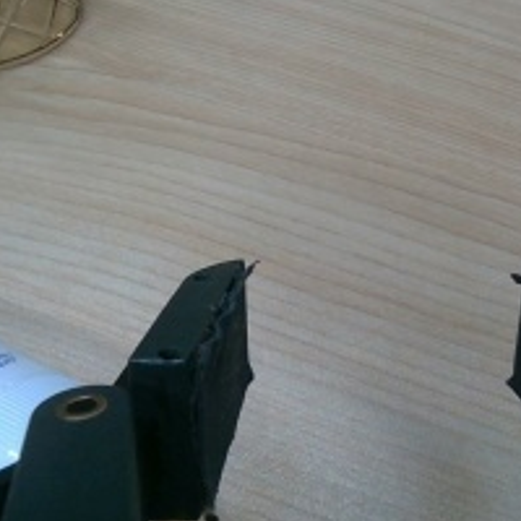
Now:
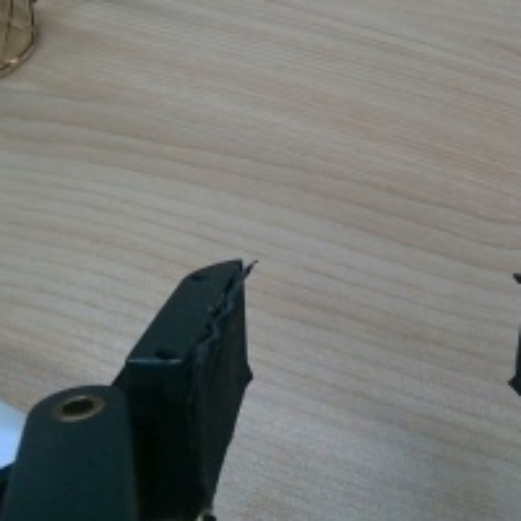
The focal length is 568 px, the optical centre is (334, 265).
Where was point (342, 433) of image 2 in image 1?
[395, 419]
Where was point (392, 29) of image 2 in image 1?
[437, 12]
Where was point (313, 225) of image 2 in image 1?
[363, 211]
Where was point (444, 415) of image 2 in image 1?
[494, 404]
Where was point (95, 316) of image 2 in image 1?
[150, 296]
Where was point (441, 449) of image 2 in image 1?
[492, 437]
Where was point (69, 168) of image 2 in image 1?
[118, 147]
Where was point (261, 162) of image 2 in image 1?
[309, 146]
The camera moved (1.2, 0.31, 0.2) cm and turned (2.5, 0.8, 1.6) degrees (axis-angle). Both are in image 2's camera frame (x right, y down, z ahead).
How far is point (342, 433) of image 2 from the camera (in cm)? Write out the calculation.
Match in image 1: (395, 419)
Lens distortion: small
Without the rotation = (395, 419) rotated by (-2.5, -0.8, -1.6) degrees = (392, 444)
Parallax in x = 392 - 342 = 50 px
Pixels from centre = 392 - 334 = 58 px
Depth = (focal length · move right - pixels from centre · move ahead) / parallax = (568 · 1.2 - 58 · 0.2) / 50 = (681.6 - 11.6) / 50 = 670 / 50 = 13.4 cm
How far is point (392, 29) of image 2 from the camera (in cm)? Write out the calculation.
Match in image 1: (437, 12)
Lens distortion: small
Without the rotation = (437, 12) rotated by (-2.5, -0.8, -1.6) degrees = (420, 39)
Parallax in x = 420 - 392 = 28 px
Pixels from centre = 420 - 334 = 86 px
Depth = (focal length · move right - pixels from centre · move ahead) / parallax = (568 · 1.2 - 86 · 0.2) / 28 = (681.6 - 17.2) / 28 = 664.4 / 28 = 23.7 cm
